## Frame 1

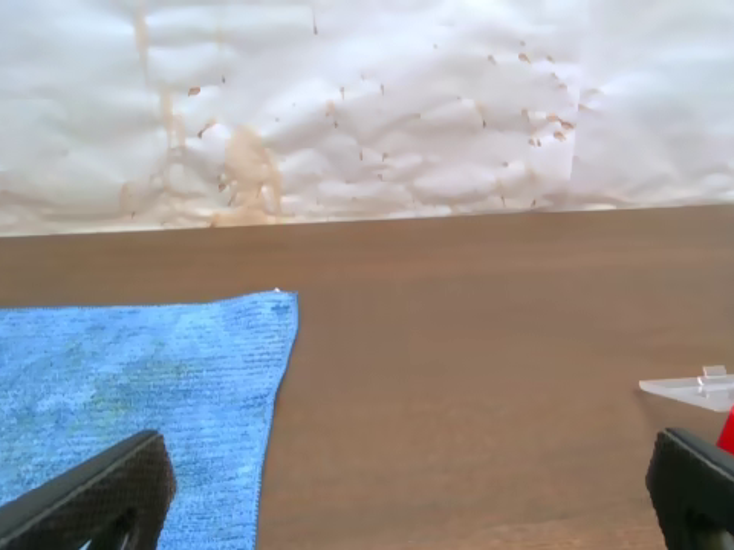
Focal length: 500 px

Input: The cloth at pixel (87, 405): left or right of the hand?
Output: left
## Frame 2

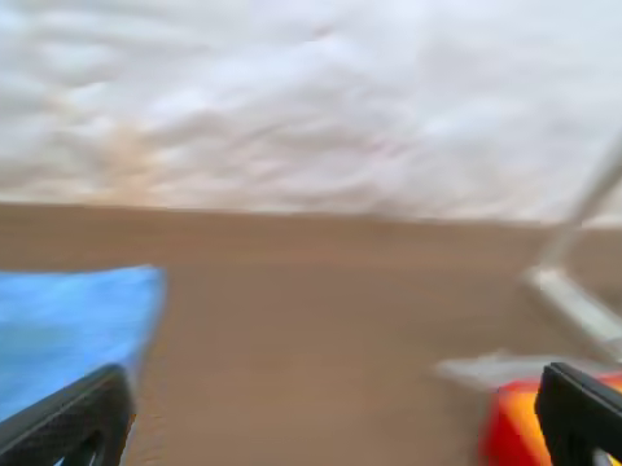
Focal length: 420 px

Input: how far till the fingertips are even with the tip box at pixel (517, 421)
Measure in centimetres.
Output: 11.9
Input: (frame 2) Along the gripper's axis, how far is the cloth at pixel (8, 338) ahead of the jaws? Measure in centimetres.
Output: 17.6
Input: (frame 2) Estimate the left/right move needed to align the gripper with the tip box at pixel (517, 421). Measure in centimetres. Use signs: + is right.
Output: +11.3
